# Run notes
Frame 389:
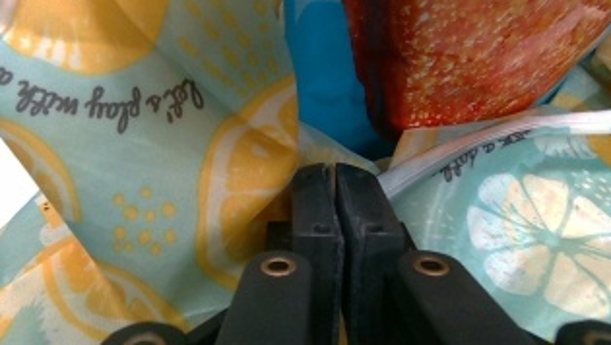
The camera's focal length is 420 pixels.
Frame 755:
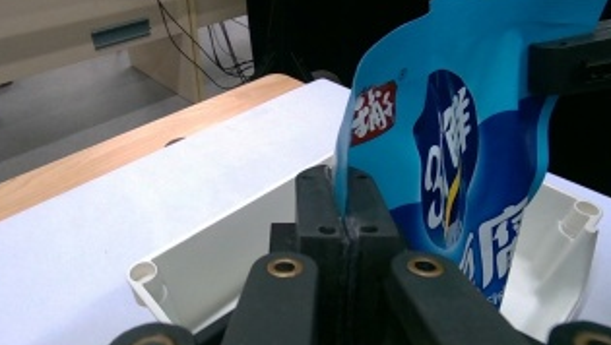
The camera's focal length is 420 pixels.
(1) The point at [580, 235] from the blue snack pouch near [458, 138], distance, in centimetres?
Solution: Around 22.3 centimetres, point to point.
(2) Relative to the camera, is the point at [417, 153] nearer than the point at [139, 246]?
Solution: yes
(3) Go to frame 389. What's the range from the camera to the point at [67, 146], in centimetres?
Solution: Roughly 6.8 centimetres.
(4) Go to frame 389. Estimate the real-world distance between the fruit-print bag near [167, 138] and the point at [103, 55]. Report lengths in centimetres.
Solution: Close to 1.7 centimetres.
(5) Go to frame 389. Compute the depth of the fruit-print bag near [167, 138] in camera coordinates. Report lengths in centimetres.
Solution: 7.4 centimetres, roughly.
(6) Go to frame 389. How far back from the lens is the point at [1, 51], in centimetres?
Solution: Around 6.1 centimetres.
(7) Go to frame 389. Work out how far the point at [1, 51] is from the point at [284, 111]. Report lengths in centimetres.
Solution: 4.8 centimetres or so.
